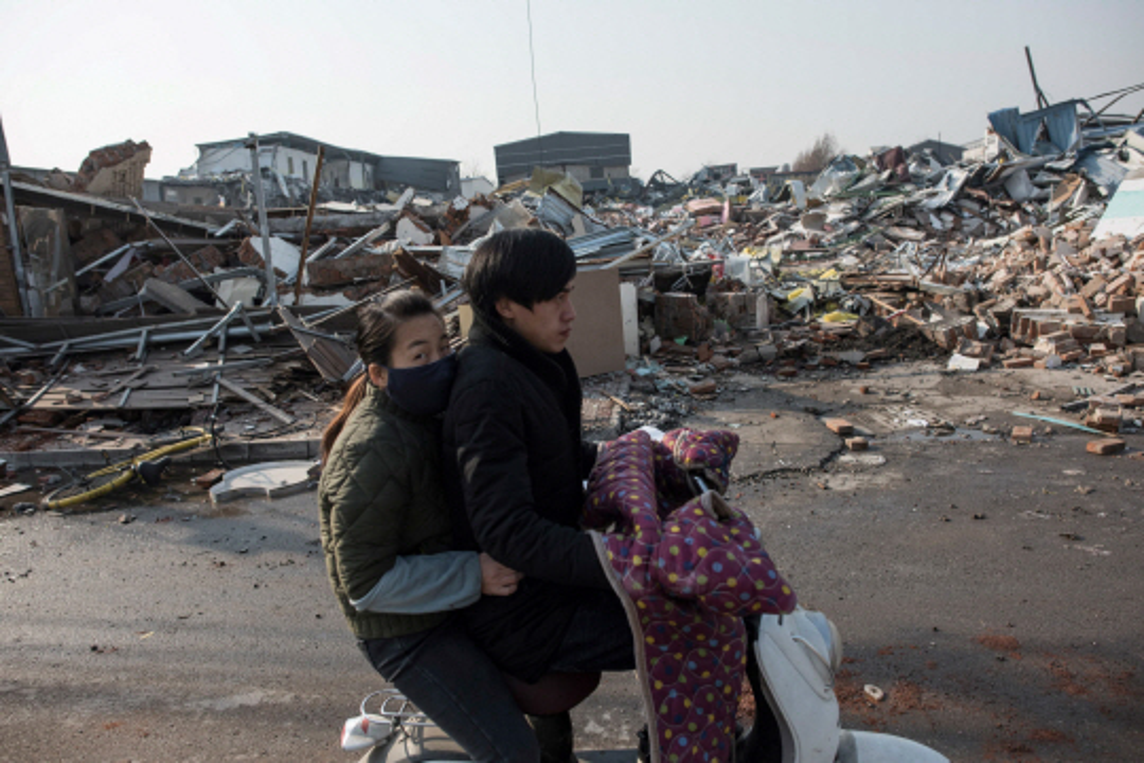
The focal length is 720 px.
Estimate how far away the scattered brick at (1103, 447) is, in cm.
614.1
